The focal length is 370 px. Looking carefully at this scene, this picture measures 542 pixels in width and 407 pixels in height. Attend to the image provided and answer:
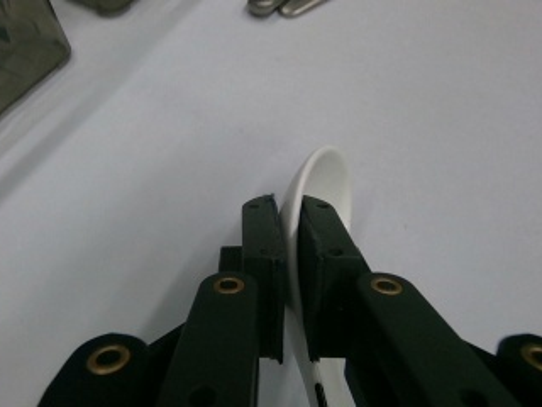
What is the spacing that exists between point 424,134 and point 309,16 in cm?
9.5

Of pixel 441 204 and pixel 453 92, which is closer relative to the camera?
pixel 441 204

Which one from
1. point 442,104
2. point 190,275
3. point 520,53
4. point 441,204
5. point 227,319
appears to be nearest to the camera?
point 227,319

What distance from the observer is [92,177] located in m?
0.15

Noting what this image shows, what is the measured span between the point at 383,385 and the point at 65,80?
0.18m

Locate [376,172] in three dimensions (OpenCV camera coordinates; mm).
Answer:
(45, -13, 160)

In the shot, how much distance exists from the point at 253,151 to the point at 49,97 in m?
0.10

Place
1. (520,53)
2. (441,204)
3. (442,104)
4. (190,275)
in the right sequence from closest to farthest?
(190,275), (441,204), (442,104), (520,53)

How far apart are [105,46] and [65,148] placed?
0.215 feet

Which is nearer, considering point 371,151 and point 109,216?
point 109,216

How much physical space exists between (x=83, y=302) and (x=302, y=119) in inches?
4.64

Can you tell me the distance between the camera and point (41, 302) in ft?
0.40

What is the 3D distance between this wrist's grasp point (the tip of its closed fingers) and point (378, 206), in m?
0.06

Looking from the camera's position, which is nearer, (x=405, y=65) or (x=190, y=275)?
(x=190, y=275)

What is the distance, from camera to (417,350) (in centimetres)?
5.6

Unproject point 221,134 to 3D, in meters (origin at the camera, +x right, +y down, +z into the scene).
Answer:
(-0.022, -0.031, 0.163)

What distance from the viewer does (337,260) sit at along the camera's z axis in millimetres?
77

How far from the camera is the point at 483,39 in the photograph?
0.685 feet

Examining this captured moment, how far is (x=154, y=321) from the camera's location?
0.12 meters

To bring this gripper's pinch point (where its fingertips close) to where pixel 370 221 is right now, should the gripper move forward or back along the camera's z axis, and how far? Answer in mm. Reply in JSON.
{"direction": "forward", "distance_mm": 35}

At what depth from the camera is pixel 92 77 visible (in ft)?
0.57

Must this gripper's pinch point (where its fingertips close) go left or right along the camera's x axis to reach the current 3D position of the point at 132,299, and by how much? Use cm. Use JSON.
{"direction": "left", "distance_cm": 5.3}

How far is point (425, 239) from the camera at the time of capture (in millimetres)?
147

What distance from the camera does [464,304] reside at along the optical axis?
13.5cm

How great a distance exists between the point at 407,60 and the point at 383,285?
0.527ft

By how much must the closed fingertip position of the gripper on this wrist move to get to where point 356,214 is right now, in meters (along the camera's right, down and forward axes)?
(0.029, -0.002, 0.034)

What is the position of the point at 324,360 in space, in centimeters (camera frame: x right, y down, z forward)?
(1.2, 3.6, 8.4)
